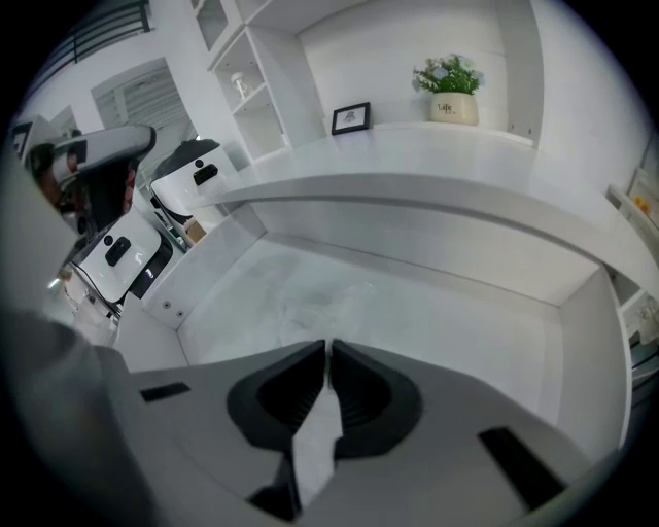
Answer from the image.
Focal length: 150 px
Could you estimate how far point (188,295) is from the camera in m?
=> Around 0.22 meters.
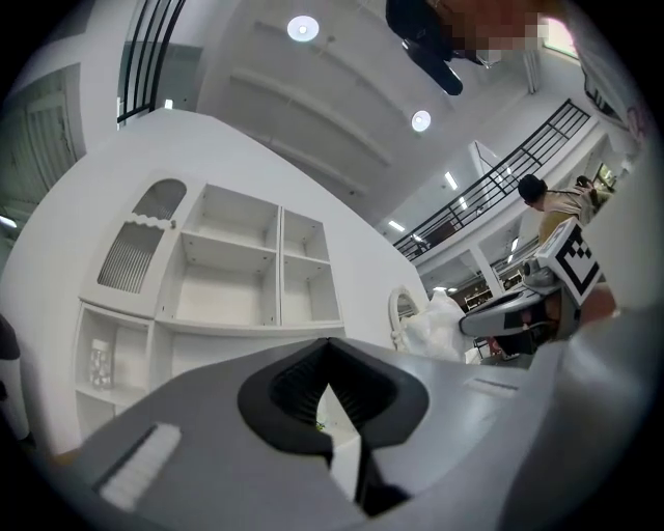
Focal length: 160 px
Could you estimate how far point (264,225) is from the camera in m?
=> Around 0.90 meters.
